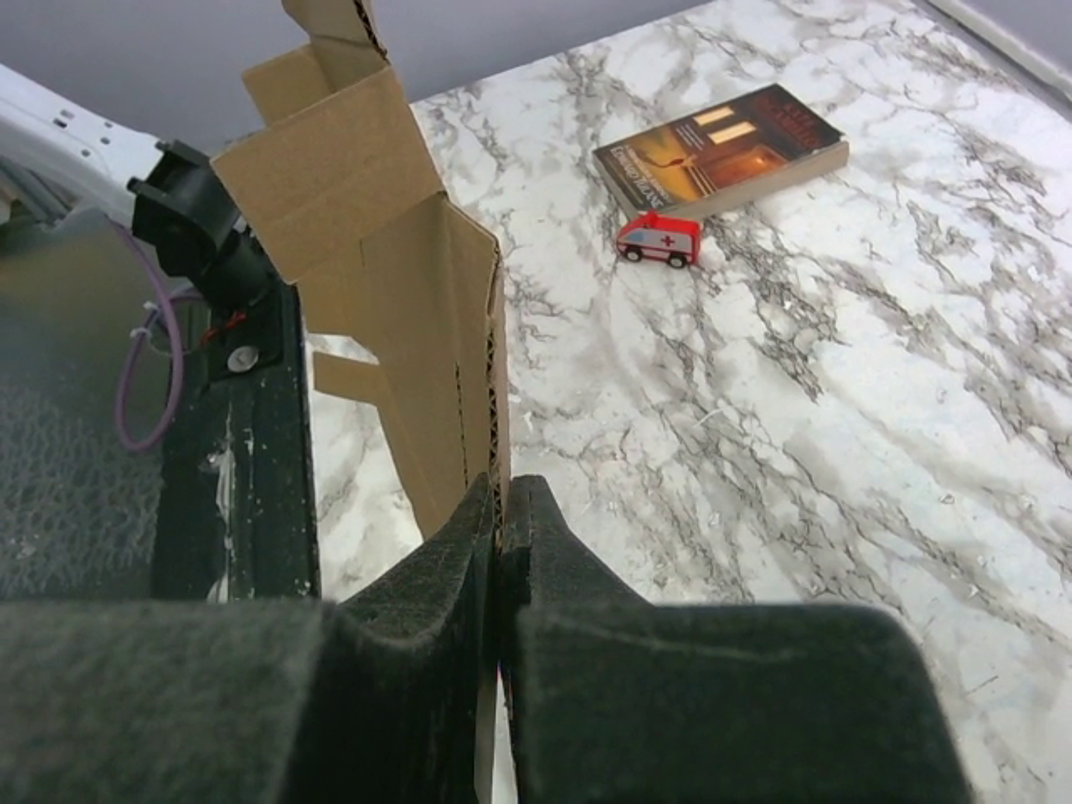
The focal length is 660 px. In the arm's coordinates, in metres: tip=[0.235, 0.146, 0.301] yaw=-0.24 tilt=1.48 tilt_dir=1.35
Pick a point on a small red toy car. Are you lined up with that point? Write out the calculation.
Small red toy car: pixel (664, 238)
Where the gripper would land if lowered vertically: (612, 711)
Error right in the image ≈ 0.072 m
Error up in the image ≈ 0.350 m
Image right, in the arm's axes = (cos(yaw), sin(yaw)) = (cos(-0.24), sin(-0.24)) = (0.971, -0.238)
Image up, in the arm's axes = (-sin(yaw), cos(yaw)) = (0.238, 0.971)
Move = error right · image right + error up · image up = 0.072 · (0.971, -0.238) + 0.350 · (0.238, 0.971) = (0.153, 0.323) m
Target = tip + move = (0.235, 0.146) + (0.153, 0.323) = (0.388, 0.469) m
Length of the move = √(0.153² + 0.323²) = 0.357 m
Lined up (within 0.02 m)? 0.357 ≥ 0.02, so no
